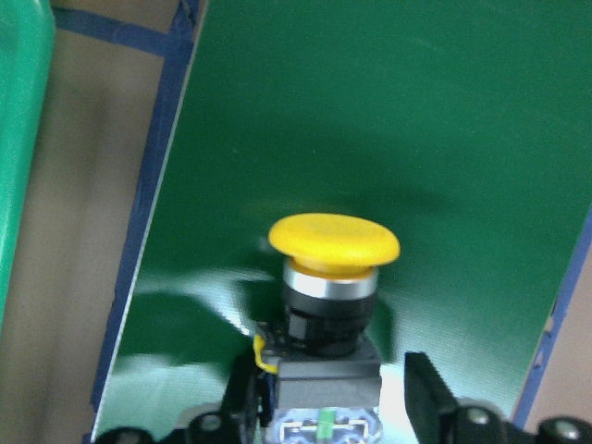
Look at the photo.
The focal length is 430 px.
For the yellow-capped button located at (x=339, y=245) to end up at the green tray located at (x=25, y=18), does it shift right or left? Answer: Left.
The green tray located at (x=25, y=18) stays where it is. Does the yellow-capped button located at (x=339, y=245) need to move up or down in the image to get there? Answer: Up.
